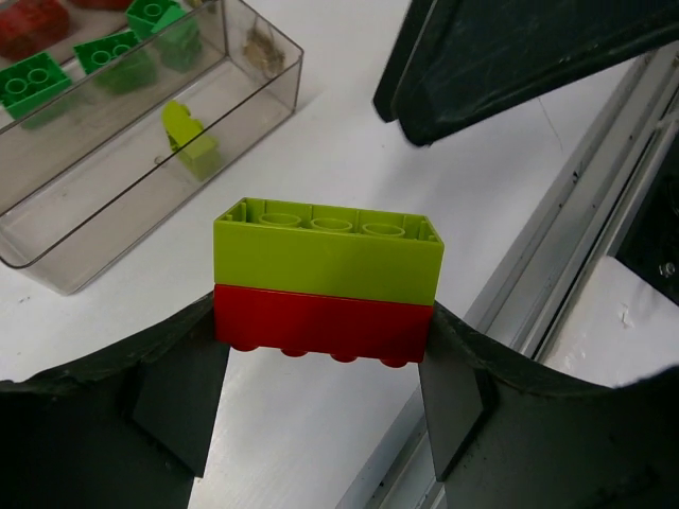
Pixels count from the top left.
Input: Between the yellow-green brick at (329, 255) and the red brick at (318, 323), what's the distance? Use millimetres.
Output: Approx. 21 mm.
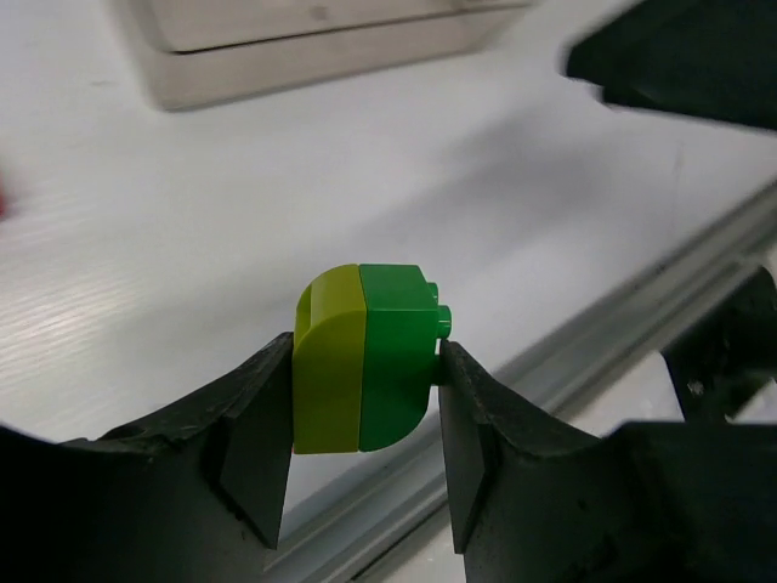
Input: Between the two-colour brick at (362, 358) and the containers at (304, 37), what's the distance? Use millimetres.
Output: Approx. 230 mm.
